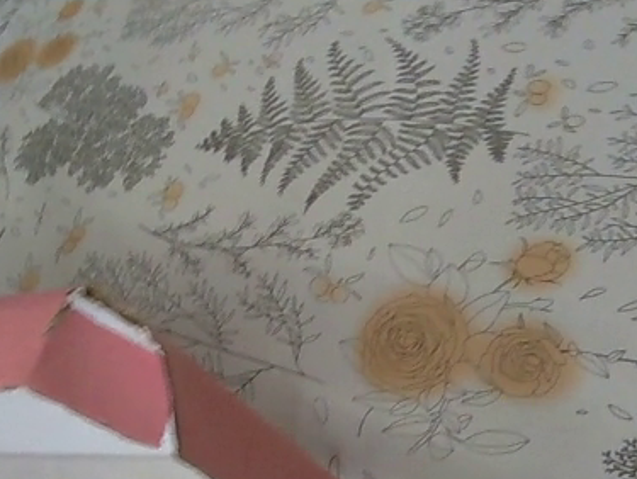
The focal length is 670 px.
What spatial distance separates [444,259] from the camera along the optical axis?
27.1 cm

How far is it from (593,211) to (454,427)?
98 millimetres

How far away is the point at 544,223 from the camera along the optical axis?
264 millimetres

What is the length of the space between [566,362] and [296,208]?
0.135 m

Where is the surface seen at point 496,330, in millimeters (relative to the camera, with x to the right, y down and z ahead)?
(66, 34, 249)

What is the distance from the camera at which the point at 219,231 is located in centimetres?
31.9

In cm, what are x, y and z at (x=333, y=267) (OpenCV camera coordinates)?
(0.6, 1.2, 28.7)

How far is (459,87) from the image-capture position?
311mm

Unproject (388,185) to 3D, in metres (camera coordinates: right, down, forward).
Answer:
(0.030, -0.023, 0.298)

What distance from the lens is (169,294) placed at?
0.311 m

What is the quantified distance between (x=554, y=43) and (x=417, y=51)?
0.203 ft

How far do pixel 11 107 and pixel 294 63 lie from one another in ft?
0.688

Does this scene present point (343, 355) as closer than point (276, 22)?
Yes

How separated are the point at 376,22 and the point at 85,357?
26.3cm

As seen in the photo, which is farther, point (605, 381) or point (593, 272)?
point (593, 272)

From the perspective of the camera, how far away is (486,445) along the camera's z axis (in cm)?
23.0

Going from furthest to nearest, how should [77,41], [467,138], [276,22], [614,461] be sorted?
[77,41]
[276,22]
[467,138]
[614,461]

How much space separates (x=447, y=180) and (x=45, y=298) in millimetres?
186

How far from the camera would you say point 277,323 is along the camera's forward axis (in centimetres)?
28.3

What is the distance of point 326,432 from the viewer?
25.1cm

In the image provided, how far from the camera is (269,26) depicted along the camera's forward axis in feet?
1.246

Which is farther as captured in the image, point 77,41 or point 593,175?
point 77,41

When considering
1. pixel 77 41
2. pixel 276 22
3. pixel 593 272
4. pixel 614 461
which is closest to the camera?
pixel 614 461
